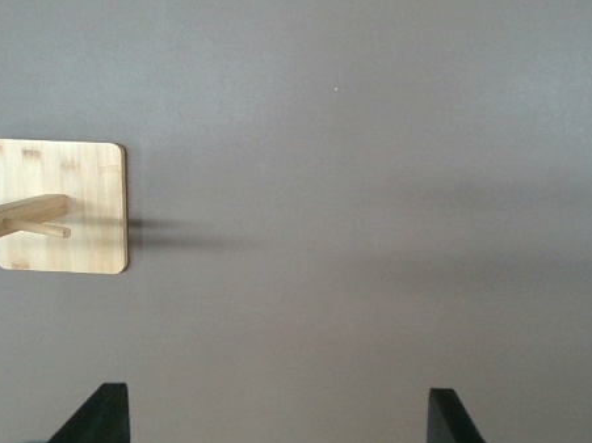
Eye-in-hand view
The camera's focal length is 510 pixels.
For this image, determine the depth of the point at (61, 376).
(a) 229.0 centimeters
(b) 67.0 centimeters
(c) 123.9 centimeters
(b)
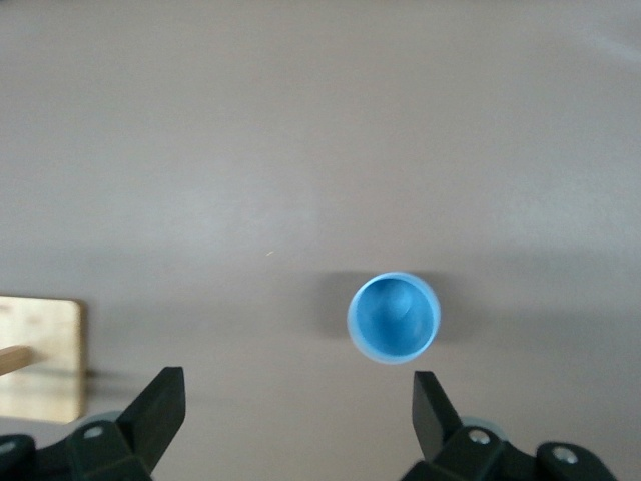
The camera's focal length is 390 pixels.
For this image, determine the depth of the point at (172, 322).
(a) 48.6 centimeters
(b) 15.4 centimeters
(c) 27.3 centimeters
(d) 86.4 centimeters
(a)
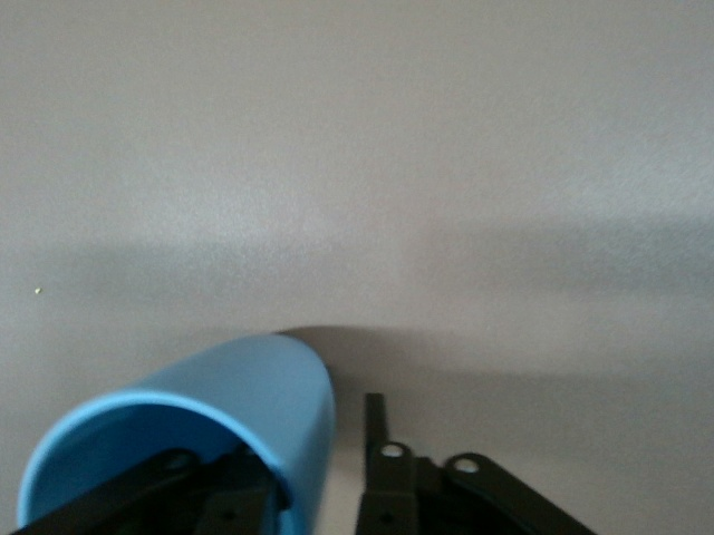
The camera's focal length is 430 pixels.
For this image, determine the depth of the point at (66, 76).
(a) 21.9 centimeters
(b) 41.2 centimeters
(a)
